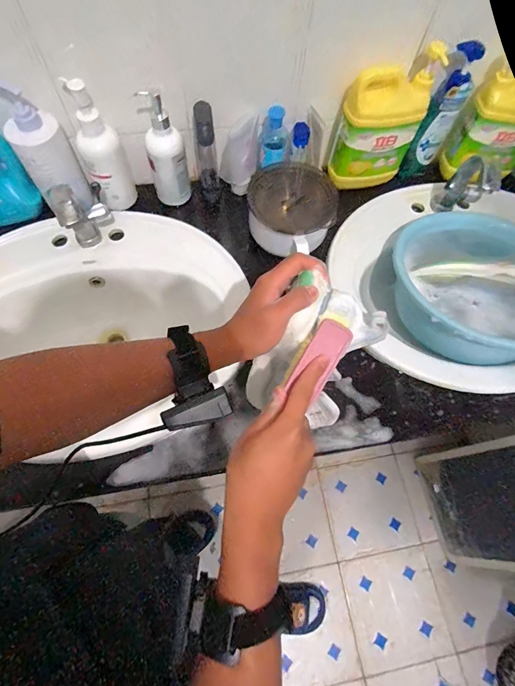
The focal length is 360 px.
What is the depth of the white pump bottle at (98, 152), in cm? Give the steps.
Endpoints: (71, 78), (125, 210)
Physical size ≈ 25.0 cm
Size in pixels = √((125 − 71)² + (210 − 78)²) = 143 px
Distance = focal length × physical size / size in pixels = 360 × 25.0 / 143 = 62.9 cm
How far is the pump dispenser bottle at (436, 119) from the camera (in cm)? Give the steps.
Endpoints: (469, 40), (415, 178)
Physical size ≈ 28.4 cm
Size in pixels = √((469 − 415)² + (178 − 40)²) = 148 px
Distance = focal length × physical size / size in pixels = 360 × 28.4 / 148 = 69.1 cm
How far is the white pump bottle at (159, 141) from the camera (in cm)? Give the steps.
Endpoints: (153, 91), (177, 206)
Physical size ≈ 21.6 cm
Size in pixels = √((177 − 153)² + (206 − 91)²) = 117 px
Distance = focal length × physical size / size in pixels = 360 × 21.6 / 117 = 66.5 cm
